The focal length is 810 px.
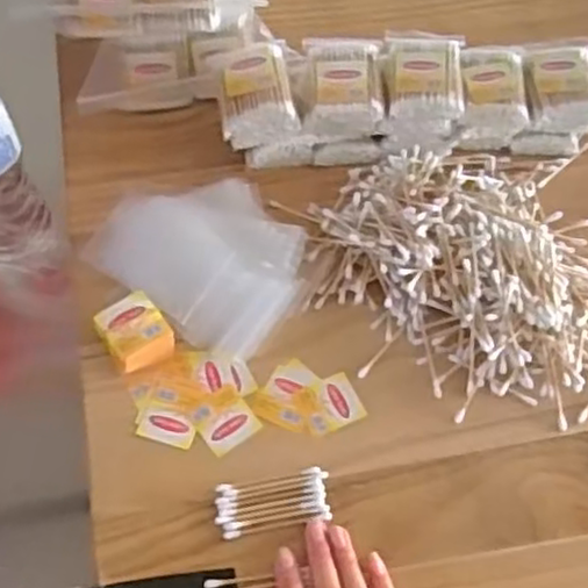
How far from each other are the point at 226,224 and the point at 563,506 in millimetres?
318

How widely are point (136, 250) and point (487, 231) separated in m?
0.27

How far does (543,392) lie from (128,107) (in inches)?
16.47

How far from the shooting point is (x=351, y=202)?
0.64 meters

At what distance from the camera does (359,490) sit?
0.55 m

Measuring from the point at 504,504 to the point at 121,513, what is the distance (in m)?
0.26

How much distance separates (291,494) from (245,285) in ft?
0.52

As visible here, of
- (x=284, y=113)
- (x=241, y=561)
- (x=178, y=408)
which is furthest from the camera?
(x=284, y=113)

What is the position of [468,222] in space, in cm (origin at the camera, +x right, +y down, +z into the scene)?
(13.4, -5.3, 61.3)

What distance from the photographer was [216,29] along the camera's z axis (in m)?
0.68

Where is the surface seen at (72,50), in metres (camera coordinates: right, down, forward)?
(-0.189, -0.208, 0.730)

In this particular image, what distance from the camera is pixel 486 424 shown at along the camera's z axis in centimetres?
56.7

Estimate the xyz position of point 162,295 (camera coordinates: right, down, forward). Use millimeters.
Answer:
(-97, 3, 610)

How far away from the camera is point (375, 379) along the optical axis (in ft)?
1.93

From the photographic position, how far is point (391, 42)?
679 millimetres

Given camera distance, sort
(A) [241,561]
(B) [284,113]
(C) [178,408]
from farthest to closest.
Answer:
(B) [284,113], (C) [178,408], (A) [241,561]

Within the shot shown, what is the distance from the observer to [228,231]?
617 millimetres

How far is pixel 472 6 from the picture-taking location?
80.7 cm

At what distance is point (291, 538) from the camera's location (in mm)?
526

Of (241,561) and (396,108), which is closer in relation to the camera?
(241,561)

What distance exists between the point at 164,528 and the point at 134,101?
36.8 cm

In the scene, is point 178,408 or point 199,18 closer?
point 178,408
